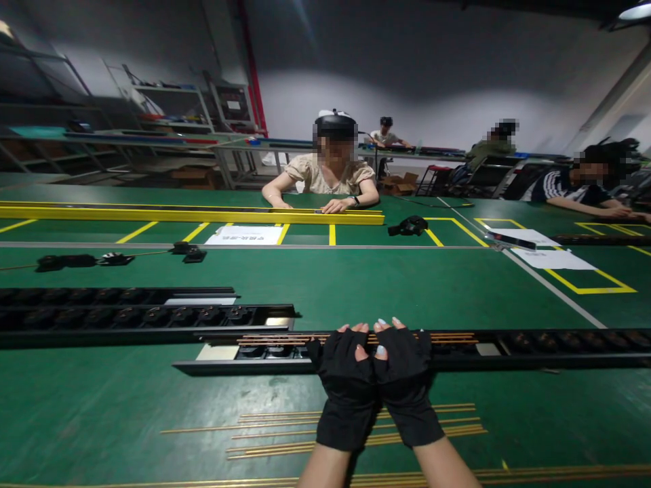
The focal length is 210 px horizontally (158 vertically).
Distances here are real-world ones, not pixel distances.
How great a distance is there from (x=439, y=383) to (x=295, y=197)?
3.830ft

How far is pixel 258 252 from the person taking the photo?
2.271 feet

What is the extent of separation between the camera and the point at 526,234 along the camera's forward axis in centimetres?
77.4

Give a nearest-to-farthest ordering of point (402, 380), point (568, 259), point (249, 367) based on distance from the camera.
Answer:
1. point (402, 380)
2. point (249, 367)
3. point (568, 259)

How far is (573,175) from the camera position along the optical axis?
1147 millimetres

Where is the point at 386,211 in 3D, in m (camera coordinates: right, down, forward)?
(0.276, -0.193, 0.925)

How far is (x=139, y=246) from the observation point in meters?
0.685

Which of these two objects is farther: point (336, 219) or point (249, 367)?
point (336, 219)

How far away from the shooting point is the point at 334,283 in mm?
540

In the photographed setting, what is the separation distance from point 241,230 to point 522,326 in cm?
86.9

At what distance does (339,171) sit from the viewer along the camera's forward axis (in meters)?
1.091

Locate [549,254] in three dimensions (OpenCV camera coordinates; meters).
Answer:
(0.801, 0.051, 0.654)

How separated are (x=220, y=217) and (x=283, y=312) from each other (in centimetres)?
56.4

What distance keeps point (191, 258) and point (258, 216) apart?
288 mm

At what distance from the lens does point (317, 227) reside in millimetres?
1691

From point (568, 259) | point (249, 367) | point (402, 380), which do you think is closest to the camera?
point (402, 380)

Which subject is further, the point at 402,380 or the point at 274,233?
the point at 274,233

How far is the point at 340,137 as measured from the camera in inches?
37.60

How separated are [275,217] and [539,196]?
1.778 metres

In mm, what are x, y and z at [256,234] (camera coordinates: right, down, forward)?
(-238, -47, 787)

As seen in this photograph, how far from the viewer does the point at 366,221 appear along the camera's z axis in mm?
808

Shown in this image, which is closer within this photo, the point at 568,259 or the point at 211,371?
the point at 211,371

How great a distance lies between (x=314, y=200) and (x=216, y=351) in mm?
1032
